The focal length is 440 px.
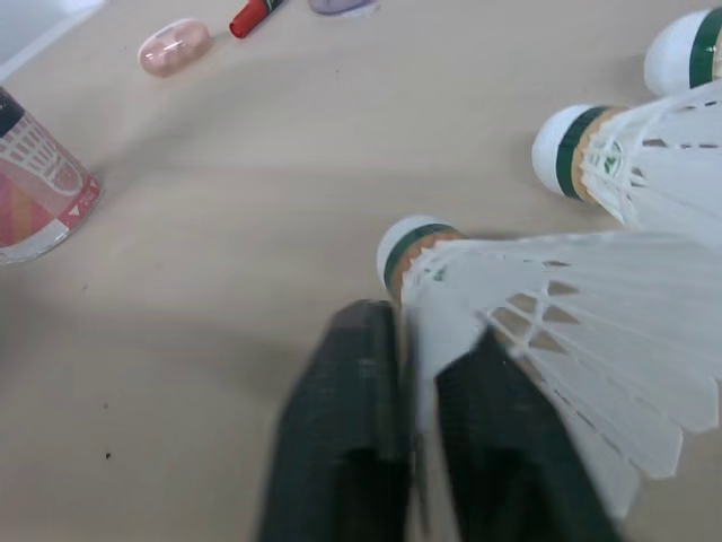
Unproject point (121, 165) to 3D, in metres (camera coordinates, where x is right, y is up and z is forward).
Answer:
(-0.156, 0.070, 0.284)

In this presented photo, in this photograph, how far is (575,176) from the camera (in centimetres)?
13.0

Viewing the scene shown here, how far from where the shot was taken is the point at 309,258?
163 millimetres

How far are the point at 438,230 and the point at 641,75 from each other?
4.55 inches

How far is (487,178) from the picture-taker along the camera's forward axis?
15.8 centimetres

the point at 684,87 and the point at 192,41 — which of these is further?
the point at 192,41

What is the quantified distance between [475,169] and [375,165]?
44 millimetres

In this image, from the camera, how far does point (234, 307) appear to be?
0.16 meters

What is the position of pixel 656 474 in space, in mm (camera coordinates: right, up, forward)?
(60, -41, 90)

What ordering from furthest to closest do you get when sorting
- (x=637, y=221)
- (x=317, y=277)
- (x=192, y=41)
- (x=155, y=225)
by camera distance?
(x=192, y=41) → (x=155, y=225) → (x=317, y=277) → (x=637, y=221)

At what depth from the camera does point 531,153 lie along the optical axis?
158 mm

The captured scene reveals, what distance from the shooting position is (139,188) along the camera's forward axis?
0.842 ft

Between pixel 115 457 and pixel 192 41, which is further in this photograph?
pixel 192 41

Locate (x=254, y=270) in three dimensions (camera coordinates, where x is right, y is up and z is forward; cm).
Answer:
(-4.1, 0.1, 17.0)

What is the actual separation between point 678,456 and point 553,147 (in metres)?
0.09

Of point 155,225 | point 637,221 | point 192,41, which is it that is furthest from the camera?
point 192,41

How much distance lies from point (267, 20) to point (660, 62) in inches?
12.53

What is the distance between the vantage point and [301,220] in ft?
0.59

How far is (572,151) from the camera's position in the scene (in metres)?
0.13

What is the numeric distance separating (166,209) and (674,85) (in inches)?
8.73

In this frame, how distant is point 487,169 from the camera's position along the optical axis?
16.0 centimetres

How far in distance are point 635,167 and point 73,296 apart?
0.23 meters

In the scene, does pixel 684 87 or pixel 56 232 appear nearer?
pixel 684 87
